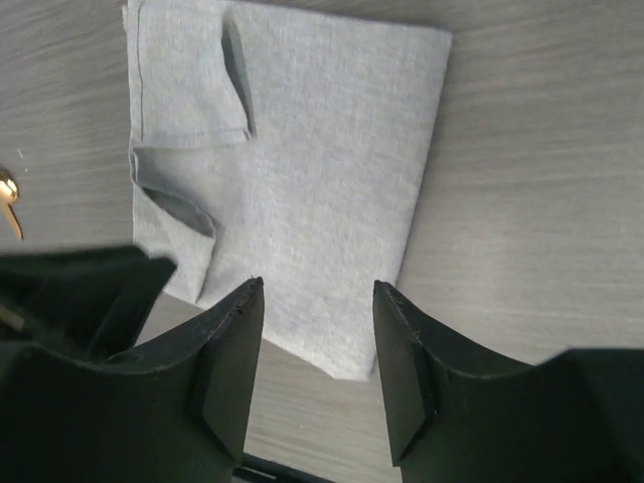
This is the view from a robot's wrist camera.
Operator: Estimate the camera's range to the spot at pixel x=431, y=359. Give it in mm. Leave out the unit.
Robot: 74
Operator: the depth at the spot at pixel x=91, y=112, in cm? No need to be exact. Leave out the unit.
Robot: 36
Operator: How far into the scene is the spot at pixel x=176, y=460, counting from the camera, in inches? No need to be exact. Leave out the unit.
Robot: 3
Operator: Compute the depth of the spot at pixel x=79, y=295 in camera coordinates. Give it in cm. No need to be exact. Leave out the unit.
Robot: 21
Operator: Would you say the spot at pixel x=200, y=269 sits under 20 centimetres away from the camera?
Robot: No.
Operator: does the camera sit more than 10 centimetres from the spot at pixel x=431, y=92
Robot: Yes.
